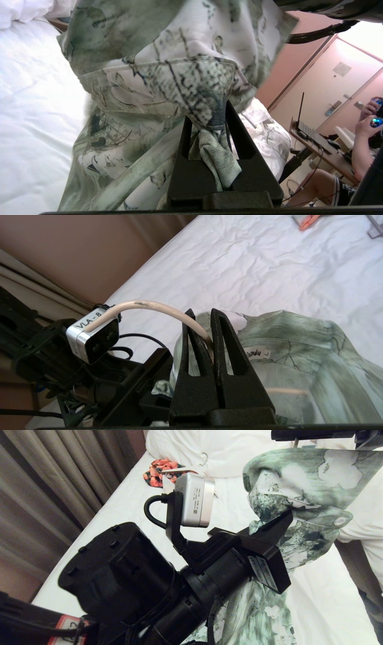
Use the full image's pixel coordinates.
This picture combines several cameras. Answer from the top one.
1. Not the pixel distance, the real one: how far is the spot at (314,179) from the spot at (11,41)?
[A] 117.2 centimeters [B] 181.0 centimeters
B
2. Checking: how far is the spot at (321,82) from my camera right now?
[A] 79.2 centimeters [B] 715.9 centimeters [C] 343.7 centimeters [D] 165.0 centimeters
C
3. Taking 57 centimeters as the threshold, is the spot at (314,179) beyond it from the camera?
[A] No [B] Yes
B
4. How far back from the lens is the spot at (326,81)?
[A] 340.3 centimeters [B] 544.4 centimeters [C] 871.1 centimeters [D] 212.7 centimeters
A
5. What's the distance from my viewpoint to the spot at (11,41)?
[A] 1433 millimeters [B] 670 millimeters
B
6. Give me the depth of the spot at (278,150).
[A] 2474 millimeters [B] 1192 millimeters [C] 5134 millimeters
B
